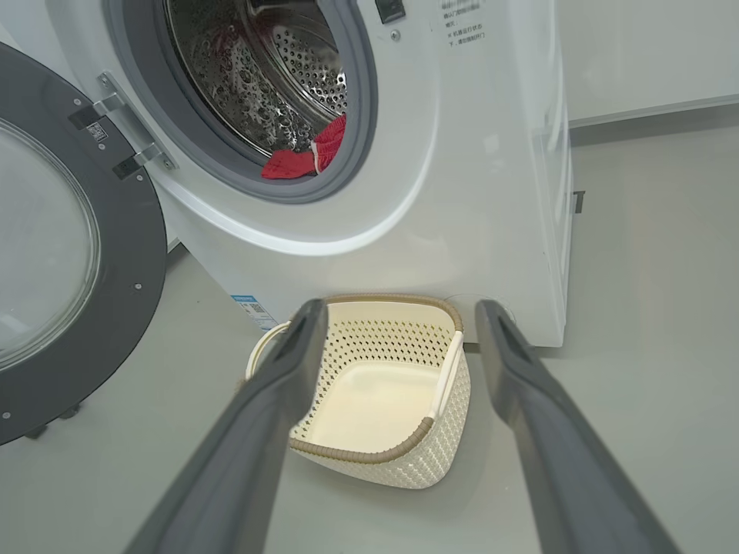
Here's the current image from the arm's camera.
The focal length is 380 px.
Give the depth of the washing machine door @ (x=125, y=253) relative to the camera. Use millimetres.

Close to 514 millimeters.

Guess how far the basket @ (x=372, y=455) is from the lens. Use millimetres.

384 millimeters from the camera.

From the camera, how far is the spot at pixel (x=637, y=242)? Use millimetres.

638 millimeters from the camera.

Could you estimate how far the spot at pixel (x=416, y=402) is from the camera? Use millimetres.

About 559 millimeters from the camera.

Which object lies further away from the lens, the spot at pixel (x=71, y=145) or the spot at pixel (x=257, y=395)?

Looks like the spot at pixel (x=71, y=145).

